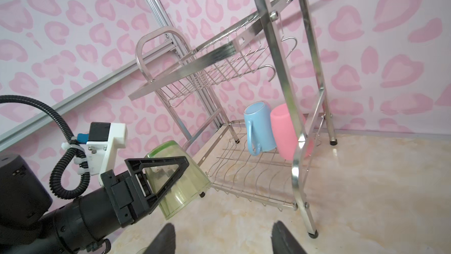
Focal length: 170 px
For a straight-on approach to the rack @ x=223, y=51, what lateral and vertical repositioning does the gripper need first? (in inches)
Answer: Right by 0.2 inches and up by 3.2 inches
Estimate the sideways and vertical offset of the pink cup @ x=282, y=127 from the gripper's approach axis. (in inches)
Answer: Right by 5.2 inches and down by 2.3 inches
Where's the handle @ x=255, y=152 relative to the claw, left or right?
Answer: Right
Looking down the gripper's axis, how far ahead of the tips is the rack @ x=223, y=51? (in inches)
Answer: 5.0 inches
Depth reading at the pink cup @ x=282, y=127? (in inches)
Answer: 13.9 inches
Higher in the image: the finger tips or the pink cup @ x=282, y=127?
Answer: The pink cup @ x=282, y=127
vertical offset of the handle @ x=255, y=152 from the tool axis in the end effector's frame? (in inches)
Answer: Down by 5.7 inches
